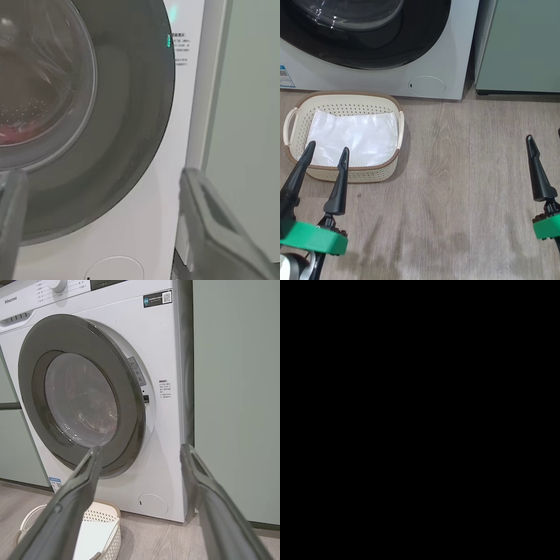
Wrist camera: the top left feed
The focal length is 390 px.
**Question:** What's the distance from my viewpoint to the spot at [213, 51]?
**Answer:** around 59.2 cm

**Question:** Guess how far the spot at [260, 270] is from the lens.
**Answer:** around 7.4 cm

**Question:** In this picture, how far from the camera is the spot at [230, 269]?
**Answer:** around 7.8 cm

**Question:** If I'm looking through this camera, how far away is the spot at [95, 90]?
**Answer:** around 55.7 cm

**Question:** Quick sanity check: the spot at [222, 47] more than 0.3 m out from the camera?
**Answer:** yes

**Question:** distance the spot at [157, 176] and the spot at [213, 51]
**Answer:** around 21.9 cm

